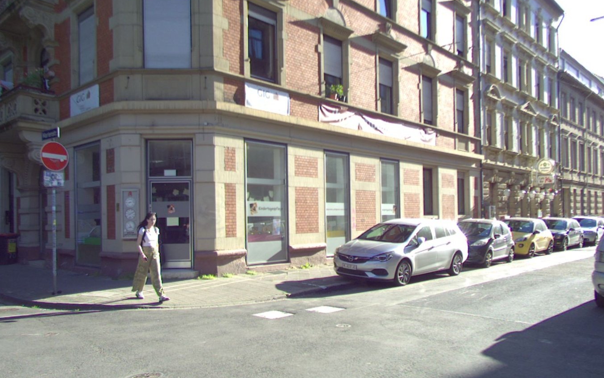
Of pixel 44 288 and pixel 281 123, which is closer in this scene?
pixel 44 288

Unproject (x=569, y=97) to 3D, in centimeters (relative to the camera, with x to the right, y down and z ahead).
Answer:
(1992, -662, 3479)

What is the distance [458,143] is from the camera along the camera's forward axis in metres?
21.2

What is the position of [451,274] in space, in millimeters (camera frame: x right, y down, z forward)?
(3895, 2170, 11849)

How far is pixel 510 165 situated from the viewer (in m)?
25.2

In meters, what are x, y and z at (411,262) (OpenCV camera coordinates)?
(2.60, 1.72, 10.70)

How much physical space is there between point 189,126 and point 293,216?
3.97m

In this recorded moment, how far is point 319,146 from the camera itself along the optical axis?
14.1 meters

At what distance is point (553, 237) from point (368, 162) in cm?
950

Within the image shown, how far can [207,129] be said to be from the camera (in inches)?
440

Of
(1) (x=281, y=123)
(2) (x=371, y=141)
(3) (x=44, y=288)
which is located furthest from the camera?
(2) (x=371, y=141)

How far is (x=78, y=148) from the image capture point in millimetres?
12648

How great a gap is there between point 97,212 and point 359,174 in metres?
8.43

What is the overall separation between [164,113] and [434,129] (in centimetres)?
1233

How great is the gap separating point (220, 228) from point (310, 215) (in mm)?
3422

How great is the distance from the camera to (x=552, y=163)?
86.8ft

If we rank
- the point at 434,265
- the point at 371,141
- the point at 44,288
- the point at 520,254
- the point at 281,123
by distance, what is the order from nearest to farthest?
the point at 44,288
the point at 434,265
the point at 281,123
the point at 371,141
the point at 520,254

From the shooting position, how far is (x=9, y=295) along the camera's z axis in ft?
29.0

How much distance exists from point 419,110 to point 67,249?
45.8 ft

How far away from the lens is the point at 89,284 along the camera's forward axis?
9.73 metres

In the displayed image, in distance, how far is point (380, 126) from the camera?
16513mm

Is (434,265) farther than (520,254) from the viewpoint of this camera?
No

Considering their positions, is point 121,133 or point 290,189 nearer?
point 121,133
